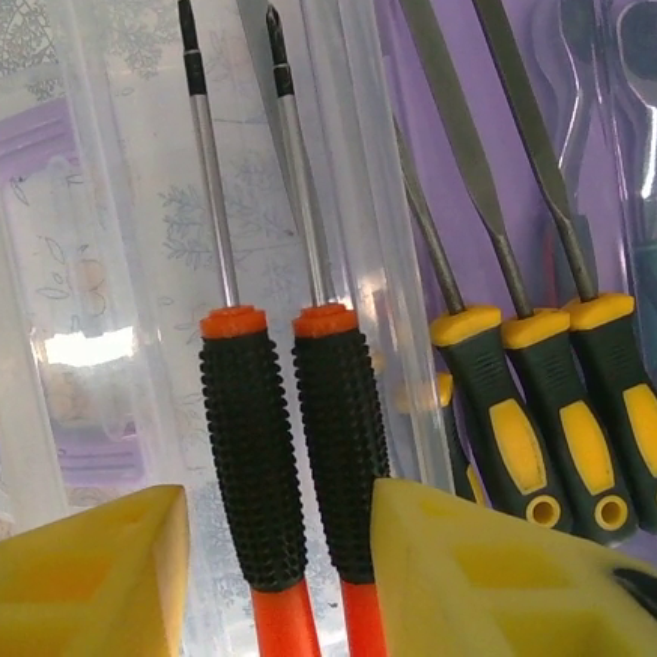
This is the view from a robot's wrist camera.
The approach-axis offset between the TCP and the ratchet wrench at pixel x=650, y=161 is 15 cm.
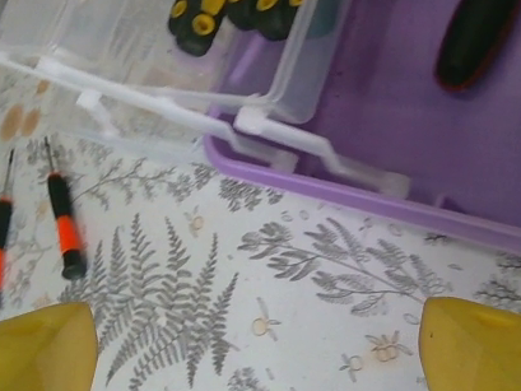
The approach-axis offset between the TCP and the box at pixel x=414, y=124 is 14 cm.
